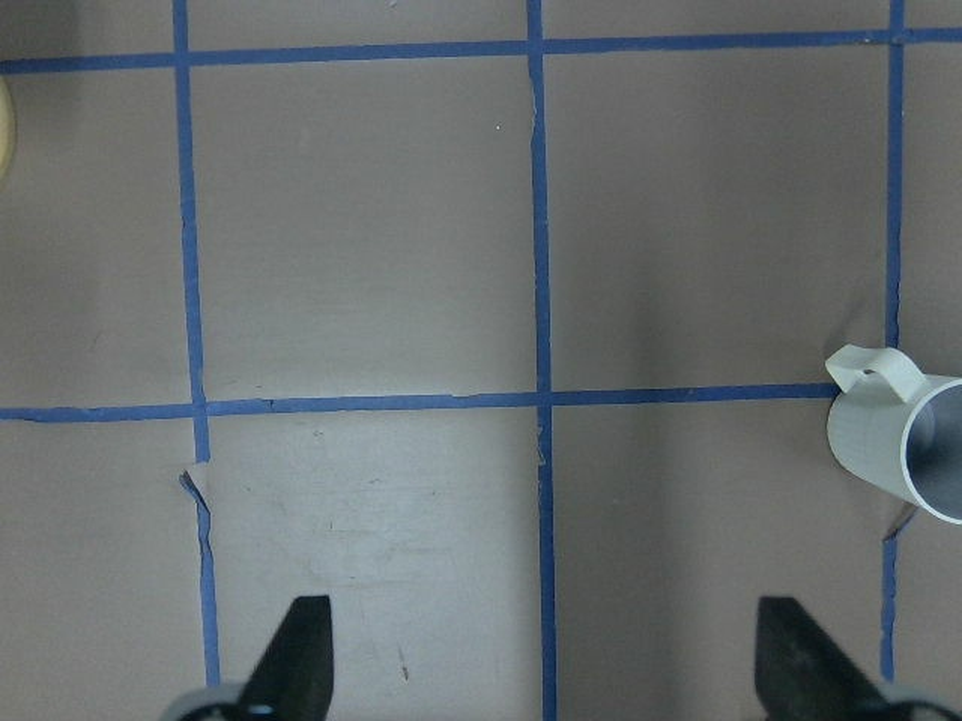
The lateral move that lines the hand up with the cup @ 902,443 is 8.6 in to the right.
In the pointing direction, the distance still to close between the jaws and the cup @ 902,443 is 9.1 in.
